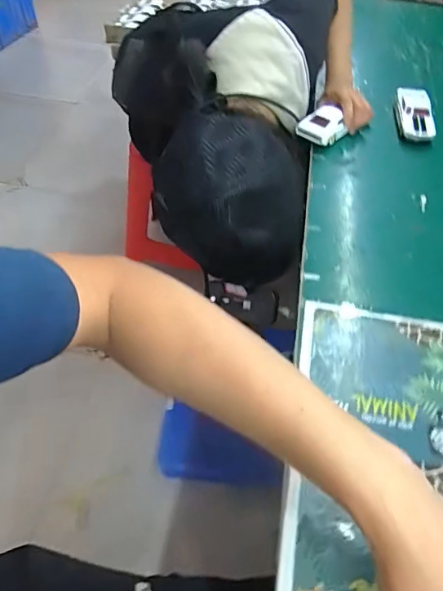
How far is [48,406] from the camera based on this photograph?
1.207 meters

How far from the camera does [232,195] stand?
1.521ft

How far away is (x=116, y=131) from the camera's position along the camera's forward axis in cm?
188.2

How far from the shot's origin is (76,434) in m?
1.194

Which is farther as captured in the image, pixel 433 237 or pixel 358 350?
pixel 433 237

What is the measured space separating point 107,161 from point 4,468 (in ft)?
3.726

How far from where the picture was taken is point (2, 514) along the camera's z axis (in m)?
1.057

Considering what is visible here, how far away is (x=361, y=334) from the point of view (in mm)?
491

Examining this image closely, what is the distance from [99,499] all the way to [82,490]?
1.78 inches

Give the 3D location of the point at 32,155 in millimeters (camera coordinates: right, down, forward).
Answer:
(-791, -596, 1875)

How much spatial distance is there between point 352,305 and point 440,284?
11.4cm

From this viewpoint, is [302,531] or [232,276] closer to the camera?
[302,531]

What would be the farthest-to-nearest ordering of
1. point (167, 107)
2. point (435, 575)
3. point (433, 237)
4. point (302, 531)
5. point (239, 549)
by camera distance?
point (239, 549) → point (167, 107) → point (433, 237) → point (302, 531) → point (435, 575)

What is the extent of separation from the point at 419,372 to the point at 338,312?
98 mm

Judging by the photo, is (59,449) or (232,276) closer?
(232,276)

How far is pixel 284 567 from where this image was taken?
37.5cm

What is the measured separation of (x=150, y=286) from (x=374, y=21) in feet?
3.670

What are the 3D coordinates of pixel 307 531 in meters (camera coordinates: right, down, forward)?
(0.067, 0.176, 0.388)

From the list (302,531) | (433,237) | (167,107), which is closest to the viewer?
(302,531)

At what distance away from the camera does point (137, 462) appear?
1178 millimetres

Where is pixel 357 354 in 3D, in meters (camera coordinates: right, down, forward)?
(0.140, 0.056, 0.478)

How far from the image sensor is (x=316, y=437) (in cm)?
29.6

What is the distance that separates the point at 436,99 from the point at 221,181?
0.543 metres
